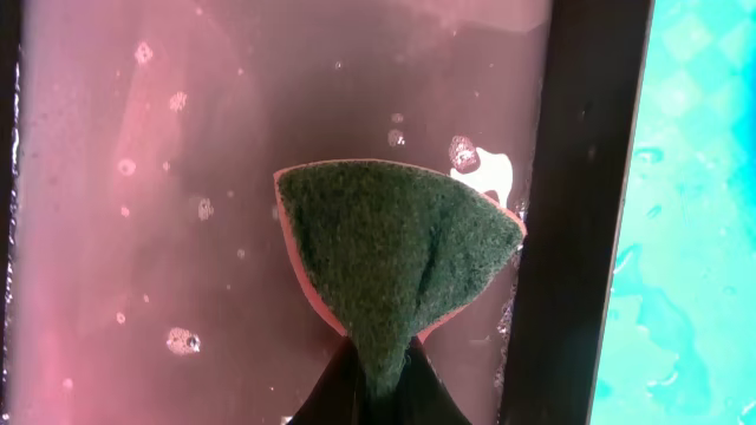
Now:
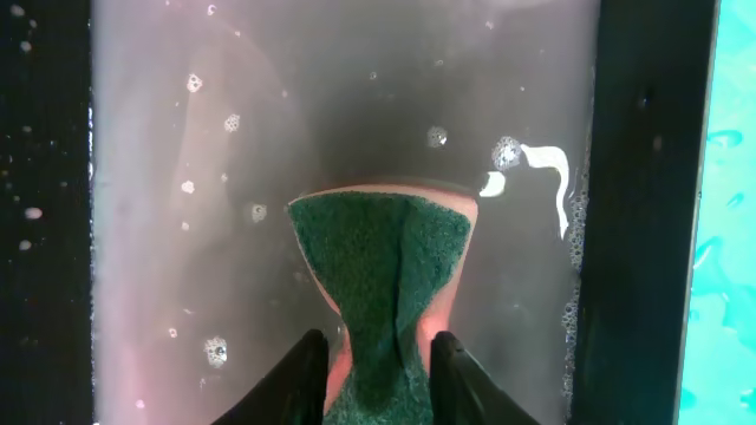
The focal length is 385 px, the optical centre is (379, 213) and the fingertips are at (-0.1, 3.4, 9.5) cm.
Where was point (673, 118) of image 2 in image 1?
[606, 129]
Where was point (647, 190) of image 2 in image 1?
[580, 195]
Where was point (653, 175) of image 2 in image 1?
[586, 181]
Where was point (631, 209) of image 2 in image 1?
[565, 212]
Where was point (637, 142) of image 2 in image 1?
[575, 149]
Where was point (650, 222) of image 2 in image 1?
[581, 225]
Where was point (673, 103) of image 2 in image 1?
[607, 115]
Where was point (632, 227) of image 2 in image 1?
[565, 229]
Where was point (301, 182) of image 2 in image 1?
[252, 171]
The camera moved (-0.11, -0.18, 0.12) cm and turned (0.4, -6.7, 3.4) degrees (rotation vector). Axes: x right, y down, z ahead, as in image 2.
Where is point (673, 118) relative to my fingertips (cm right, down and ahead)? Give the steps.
Same point in image 1: (606, 129)
Lens distortion: small
Corrected for the turn = (606, 129) rotated by (-0.4, 6.7, -3.4) degrees = (665, 109)
Shift in y = 109 − 118 = -9 px, too small to triangulate
Estimated depth ≈ 8.3 cm
Right of the camera = (x − centre x) × depth / focal length = (673 − 379) × 8.3 / 385 = 6.3 cm
Down from the camera = (y − centre y) × depth / focal length = (118 − 213) × 8.3 / 385 = -2.0 cm
From the fingertips = (right, down, depth) − fingertips = (6.3, -2.0, 8.3) − (-0.1, 3.4, 9.5) = (6.4, -5.4, -1.2) cm
Would the fingertips close on that exact spot? no
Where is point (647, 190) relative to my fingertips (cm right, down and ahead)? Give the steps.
Same point in image 1: (580, 195)
Lens distortion: small
Corrected for the turn = (580, 195) rotated by (-0.4, 6.7, -3.4) degrees = (640, 182)
Shift in y = 182 − 190 = -8 px, too small to triangulate
Estimated depth ≈ 9.2 cm
Right of the camera = (x − centre x) × depth / focal length = (647 − 379) × 9.2 / 385 = 6.4 cm
Down from the camera = (y − centre y) × depth / focal length = (190 − 213) × 9.2 / 385 = -0.5 cm
From the fingertips = (right, down, depth) − fingertips = (6.4, -0.5, 9.2) − (-0.1, 3.4, 9.5) = (6.5, -3.9, -0.3) cm
Would the fingertips close on that exact spot? no
